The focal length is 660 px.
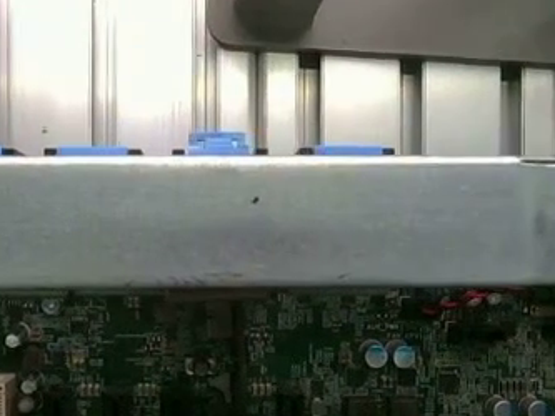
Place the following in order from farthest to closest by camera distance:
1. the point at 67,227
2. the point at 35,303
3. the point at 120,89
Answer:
the point at 120,89 → the point at 35,303 → the point at 67,227

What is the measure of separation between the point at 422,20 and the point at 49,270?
0.212 meters

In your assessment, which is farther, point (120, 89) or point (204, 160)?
point (120, 89)

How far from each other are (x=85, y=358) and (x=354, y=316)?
9.7 centimetres

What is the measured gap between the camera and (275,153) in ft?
0.833

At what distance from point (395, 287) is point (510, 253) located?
0.61 inches

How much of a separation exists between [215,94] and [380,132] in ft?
0.215

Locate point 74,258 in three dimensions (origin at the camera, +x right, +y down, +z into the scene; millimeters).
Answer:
(-26, 6, 82)

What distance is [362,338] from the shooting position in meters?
0.237

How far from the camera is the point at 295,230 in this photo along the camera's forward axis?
0.279 ft

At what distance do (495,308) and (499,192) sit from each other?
0.165 m

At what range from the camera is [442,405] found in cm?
23.9

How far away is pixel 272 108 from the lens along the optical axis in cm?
25.5

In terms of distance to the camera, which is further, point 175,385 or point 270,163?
point 175,385

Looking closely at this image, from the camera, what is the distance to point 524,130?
0.876 ft

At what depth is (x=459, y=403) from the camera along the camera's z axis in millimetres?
240

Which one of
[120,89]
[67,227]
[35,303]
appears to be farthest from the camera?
[120,89]

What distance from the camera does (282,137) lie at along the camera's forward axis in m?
0.255

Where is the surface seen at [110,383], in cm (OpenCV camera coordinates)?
(-5.9, 6.3, 22.7)

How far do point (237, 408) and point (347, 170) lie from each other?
16.5 centimetres

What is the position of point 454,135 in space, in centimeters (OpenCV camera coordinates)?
(6.8, -2.8, 26.4)

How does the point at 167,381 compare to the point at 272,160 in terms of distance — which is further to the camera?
the point at 167,381

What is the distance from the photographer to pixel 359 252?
0.282ft
